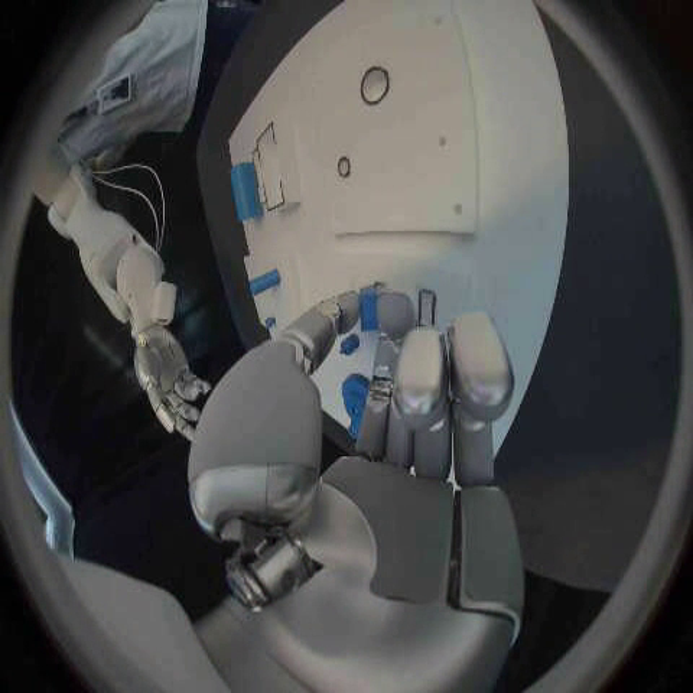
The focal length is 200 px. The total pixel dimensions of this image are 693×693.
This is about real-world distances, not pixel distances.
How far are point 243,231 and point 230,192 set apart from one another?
0.259ft

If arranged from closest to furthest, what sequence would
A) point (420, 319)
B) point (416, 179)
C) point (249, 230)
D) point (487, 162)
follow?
point (487, 162) < point (416, 179) < point (420, 319) < point (249, 230)

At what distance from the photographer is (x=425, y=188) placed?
0.09 m

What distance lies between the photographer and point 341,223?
13.7cm

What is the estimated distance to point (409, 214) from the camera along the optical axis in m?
0.10

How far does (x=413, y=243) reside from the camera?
11.3 centimetres

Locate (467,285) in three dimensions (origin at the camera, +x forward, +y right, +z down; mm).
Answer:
(101, 68, -29)

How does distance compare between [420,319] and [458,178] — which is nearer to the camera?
[458,178]

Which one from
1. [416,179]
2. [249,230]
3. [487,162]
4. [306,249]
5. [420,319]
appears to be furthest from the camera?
[249,230]

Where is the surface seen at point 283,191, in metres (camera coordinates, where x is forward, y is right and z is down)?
(0.150, -0.061, -0.113)

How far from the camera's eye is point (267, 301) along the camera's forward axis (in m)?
0.27

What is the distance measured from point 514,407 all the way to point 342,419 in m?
0.22

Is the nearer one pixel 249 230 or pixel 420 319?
pixel 420 319

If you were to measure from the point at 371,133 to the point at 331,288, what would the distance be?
4.32 inches

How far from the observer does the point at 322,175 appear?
0.14 m

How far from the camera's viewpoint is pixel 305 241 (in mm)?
181

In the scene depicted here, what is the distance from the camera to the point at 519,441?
0.363 feet

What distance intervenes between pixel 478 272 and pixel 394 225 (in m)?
0.06

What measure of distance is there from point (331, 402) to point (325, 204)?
20.7 centimetres

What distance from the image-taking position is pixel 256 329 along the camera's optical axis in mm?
392

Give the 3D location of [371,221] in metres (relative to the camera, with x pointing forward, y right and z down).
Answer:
(0.120, 0.014, -0.067)

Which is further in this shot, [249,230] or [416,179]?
[249,230]

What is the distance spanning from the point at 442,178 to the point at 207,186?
0.56 meters
